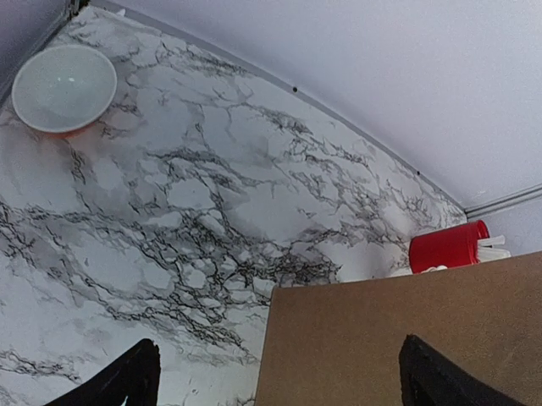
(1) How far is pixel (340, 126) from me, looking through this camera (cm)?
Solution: 52.8 centimeters
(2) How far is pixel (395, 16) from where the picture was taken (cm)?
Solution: 33.9 centimeters
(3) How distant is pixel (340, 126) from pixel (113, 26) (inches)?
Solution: 17.2 inches
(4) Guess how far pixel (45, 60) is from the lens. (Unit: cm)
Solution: 21.4 centimeters
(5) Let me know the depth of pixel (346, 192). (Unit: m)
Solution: 0.481 meters
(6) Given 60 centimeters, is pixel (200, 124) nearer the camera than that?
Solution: yes
